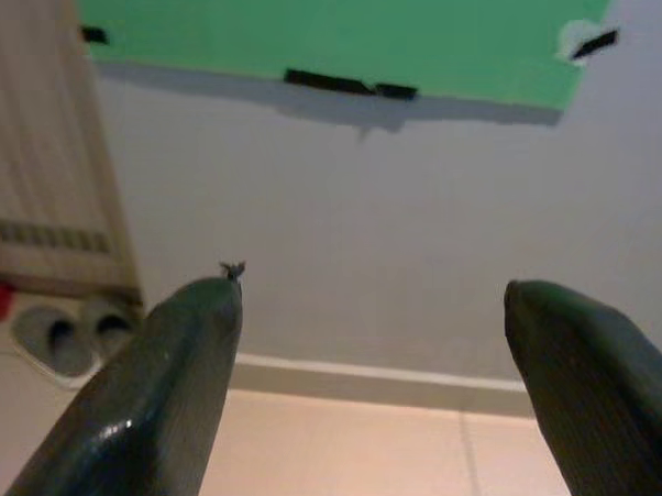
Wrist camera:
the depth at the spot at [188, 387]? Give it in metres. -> 0.068
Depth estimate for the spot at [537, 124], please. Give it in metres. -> 0.568
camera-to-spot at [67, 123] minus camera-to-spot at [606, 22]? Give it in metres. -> 0.294
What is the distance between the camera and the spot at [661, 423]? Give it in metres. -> 0.055
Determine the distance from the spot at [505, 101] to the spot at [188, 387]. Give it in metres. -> 0.569
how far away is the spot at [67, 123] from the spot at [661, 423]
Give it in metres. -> 0.916
